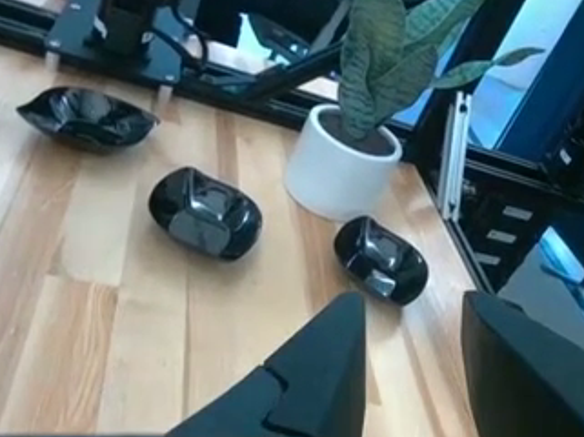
> Estimate the distance between the fingertips and the plant. Answer in millimetres. Number only.
409
